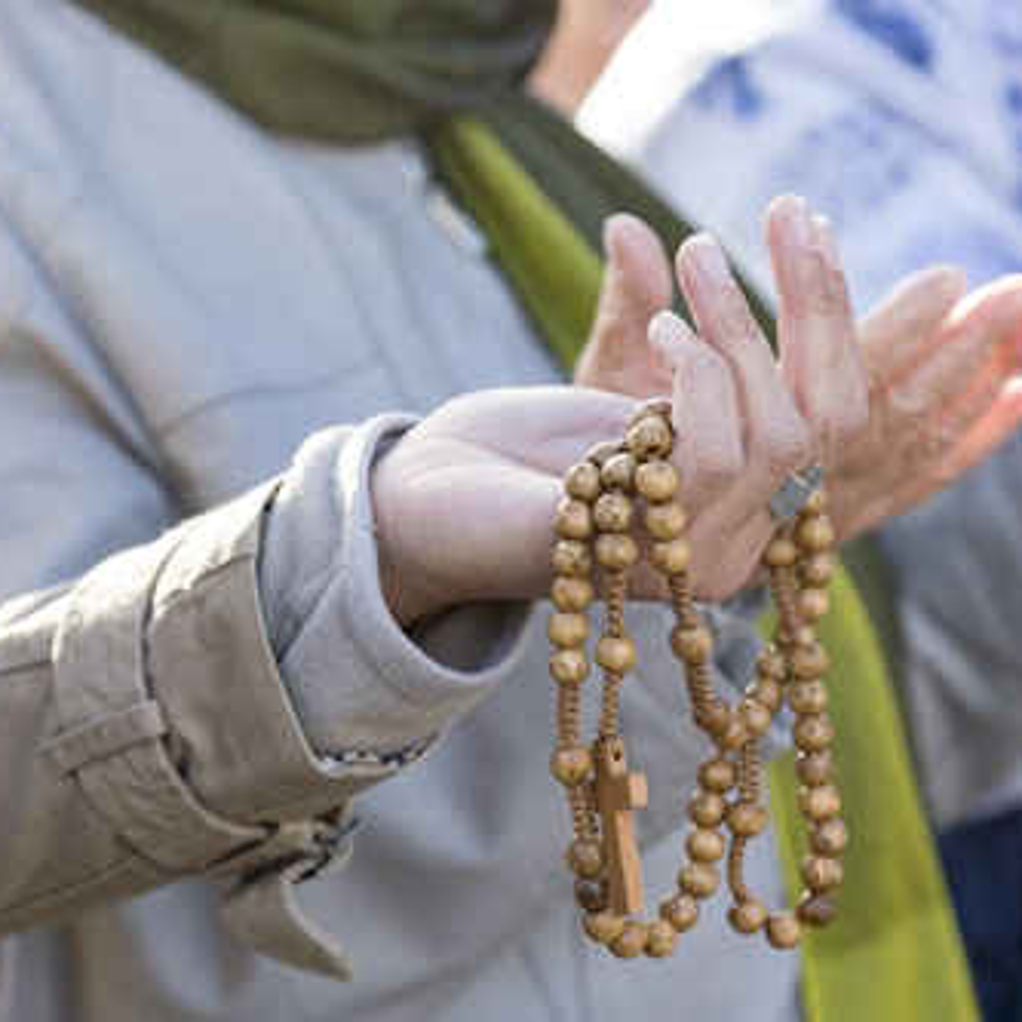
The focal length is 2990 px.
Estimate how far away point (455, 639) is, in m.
0.833
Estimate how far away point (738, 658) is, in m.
0.973
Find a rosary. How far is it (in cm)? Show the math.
Pixel: (716, 719)
Opposite edges: (655, 400), (735, 928)
Apparent size = sqrt((735 - 655)^2 + (928 - 400)^2) = 534 px
Physical size ≈ 14.7 cm
Depth = focal length * physical size / apparent size = 2990 * 14.7 / 534 = 82.3 cm
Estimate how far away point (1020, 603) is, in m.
1.203
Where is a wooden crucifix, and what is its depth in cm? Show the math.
Pixel: (621, 824)
Opposite edges: (612, 741), (627, 913)
Apparent size = sqrt((627 - 612)^2 + (913 - 741)^2) = 173 px
Physical size ≈ 4.7 cm
Depth = focal length * physical size / apparent size = 2990 * 4.7 / 173 = 81.2 cm
